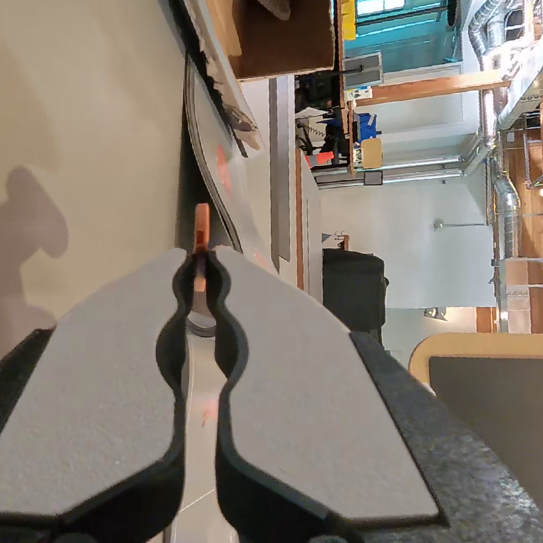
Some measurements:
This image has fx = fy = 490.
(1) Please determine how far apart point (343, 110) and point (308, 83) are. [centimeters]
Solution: 46.9
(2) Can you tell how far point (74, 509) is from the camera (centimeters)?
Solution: 5.9
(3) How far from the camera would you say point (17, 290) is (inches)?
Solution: 5.2
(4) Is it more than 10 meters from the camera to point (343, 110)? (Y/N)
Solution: N
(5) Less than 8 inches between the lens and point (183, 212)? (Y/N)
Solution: N
